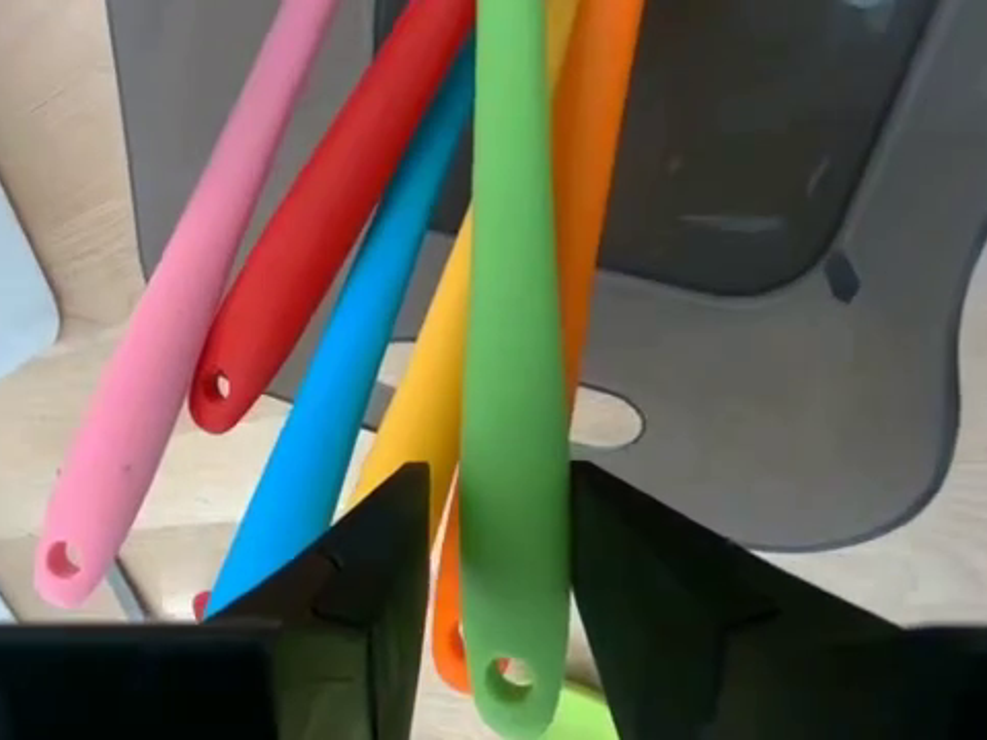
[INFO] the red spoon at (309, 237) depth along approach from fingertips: 3.0 cm.
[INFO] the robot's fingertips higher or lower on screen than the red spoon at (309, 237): Lower.
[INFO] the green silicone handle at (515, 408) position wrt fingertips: Right by 0.2 cm, up by 1.7 cm, back by 0.5 cm.
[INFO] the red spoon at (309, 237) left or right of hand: Left.
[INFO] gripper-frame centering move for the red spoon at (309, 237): Left by 3.3 cm, up by 3.6 cm.
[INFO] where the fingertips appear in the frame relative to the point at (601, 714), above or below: Above.
